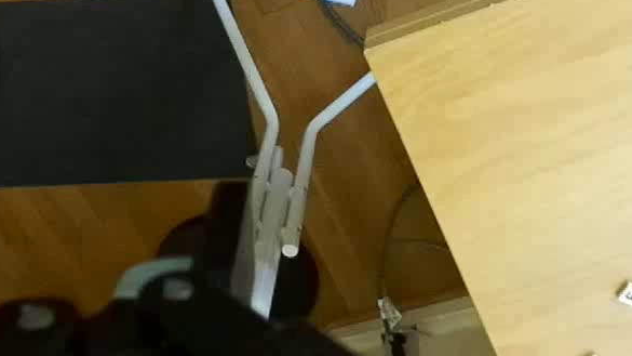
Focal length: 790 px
**Question:** Between the spot at pixel (x=432, y=58) and the spot at pixel (x=525, y=285), how much farther out is the latter?
(1) 0.37 m
(2) 0.20 m
(3) 0.06 m
(4) 0.11 m
**Answer:** 4

**Question:** Between the spot at pixel (x=508, y=186) and the spot at pixel (x=290, y=71), how much farther out is the latter?
(1) 0.82 m
(2) 1.28 m
**Answer:** 1

**Question:** Between the spot at pixel (x=130, y=7) and the spot at pixel (x=139, y=188), how much farther out is the latter?
(1) 0.05 m
(2) 0.22 m
(3) 0.02 m
(4) 0.11 m
**Answer:** 2

